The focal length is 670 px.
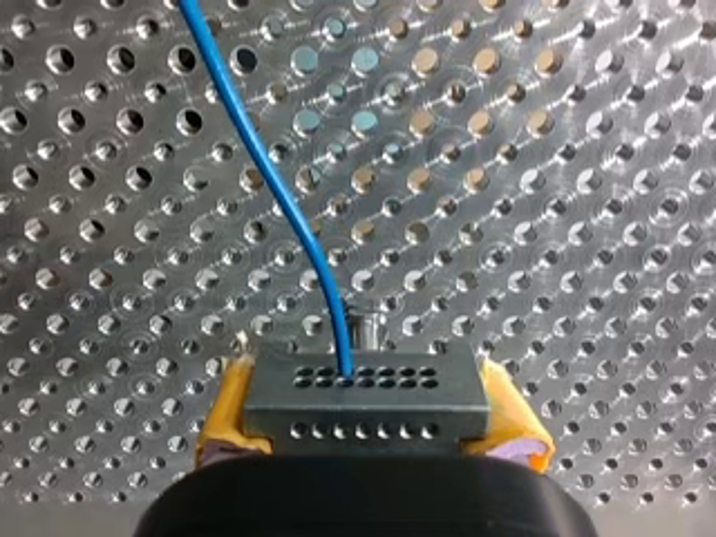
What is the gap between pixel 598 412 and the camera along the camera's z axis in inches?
11.38

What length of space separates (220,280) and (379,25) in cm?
11.0

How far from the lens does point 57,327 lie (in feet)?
0.885

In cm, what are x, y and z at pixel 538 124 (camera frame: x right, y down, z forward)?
(6.2, -5.0, 23.6)

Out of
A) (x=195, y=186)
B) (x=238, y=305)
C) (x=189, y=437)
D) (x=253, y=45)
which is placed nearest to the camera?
(x=253, y=45)

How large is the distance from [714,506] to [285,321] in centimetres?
21.7

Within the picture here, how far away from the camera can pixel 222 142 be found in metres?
0.236

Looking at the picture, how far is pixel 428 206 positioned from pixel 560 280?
0.061 meters

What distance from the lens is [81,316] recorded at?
0.266 metres

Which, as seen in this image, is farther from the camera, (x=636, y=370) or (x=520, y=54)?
(x=636, y=370)

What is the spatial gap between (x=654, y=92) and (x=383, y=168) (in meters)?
0.094

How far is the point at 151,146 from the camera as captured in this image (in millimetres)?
237

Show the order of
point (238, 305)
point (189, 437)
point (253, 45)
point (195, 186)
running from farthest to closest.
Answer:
point (189, 437)
point (238, 305)
point (195, 186)
point (253, 45)

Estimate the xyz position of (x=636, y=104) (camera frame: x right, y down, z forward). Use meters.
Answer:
(0.095, -0.056, 0.231)

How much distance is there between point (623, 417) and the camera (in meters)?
0.288

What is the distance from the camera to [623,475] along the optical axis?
0.302 m

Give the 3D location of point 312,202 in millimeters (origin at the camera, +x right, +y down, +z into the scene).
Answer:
(-17, -24, 246)

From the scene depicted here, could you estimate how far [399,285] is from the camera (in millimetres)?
260

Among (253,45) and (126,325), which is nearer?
(253,45)

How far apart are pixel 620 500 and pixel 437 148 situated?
0.617ft

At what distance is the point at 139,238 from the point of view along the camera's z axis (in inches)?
9.89

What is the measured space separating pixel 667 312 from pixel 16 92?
25.1 centimetres
